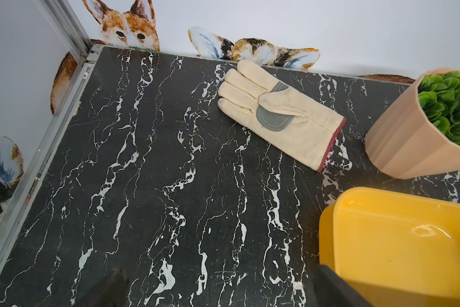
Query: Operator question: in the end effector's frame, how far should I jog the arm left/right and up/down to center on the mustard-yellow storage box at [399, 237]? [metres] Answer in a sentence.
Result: To line the gripper up with the mustard-yellow storage box at [399, 237] in its own frame, it should move 0.282 metres to the right and 0.143 metres down.
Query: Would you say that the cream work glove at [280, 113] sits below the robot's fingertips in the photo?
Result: No.
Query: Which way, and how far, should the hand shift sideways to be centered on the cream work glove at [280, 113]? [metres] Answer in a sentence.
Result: The horizontal offset in the image from the tool tip to the cream work glove at [280, 113] is 0.114 metres to the right.
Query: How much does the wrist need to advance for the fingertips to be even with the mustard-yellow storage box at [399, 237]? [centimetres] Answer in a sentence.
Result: The axial distance from the jaws to the mustard-yellow storage box at [399, 237] is 16.2 centimetres.
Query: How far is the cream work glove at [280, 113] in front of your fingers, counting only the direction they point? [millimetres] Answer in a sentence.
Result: In the gripper's forward direction, the gap from the tips to the cream work glove at [280, 113] measures 316 millimetres.
